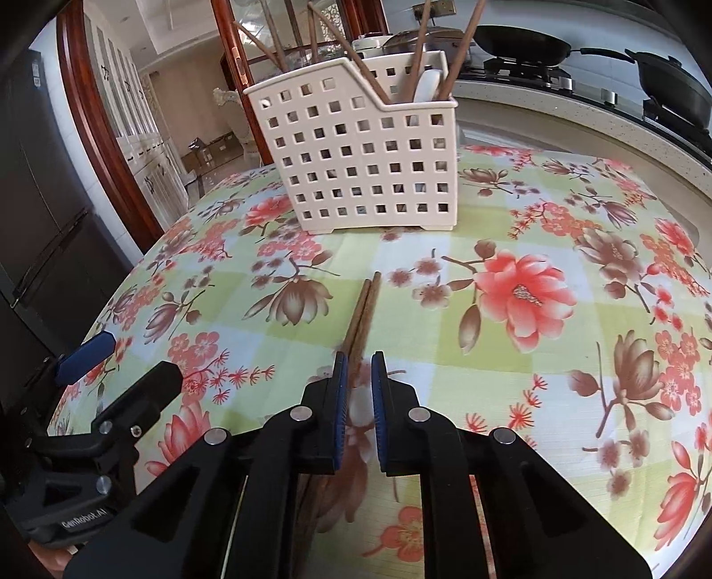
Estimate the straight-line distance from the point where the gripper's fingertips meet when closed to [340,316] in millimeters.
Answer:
59

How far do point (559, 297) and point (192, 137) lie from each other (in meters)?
6.13

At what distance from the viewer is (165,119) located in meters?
3.47

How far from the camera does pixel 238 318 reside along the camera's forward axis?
201 millimetres

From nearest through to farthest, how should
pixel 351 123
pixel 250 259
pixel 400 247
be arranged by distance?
pixel 351 123 < pixel 400 247 < pixel 250 259

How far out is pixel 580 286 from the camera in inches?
6.01

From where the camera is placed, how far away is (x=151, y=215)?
42.29 inches

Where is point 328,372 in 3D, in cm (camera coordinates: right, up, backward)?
(-1.7, -4.5, -15.5)

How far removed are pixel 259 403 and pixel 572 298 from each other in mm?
217

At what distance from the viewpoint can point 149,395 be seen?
3.46 inches

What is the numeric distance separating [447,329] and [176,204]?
272.1cm

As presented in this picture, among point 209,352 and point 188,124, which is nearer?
point 209,352

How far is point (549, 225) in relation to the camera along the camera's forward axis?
0.664 feet

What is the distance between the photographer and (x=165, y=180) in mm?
1945

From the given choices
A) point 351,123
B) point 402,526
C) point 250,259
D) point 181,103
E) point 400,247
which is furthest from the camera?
point 181,103

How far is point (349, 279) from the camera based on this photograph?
20.5 cm

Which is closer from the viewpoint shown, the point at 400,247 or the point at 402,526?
the point at 402,526

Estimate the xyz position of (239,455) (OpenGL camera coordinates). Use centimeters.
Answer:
(-3.4, -4.7, -6.4)

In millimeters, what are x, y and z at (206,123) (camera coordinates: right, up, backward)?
(-3080, 3485, -4167)

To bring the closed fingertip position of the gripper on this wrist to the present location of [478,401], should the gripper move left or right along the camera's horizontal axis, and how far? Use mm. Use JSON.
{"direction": "right", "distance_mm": 61}

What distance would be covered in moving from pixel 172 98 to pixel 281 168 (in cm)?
594.2

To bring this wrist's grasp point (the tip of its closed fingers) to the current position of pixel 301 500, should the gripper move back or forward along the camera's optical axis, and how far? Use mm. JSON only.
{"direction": "back", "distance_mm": 24}

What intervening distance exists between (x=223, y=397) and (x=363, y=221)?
17.7 centimetres

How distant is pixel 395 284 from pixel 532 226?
143 mm

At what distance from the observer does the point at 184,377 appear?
172 millimetres

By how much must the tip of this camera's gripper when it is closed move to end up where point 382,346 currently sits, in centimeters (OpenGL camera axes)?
(1.3, 0.6, -3.1)
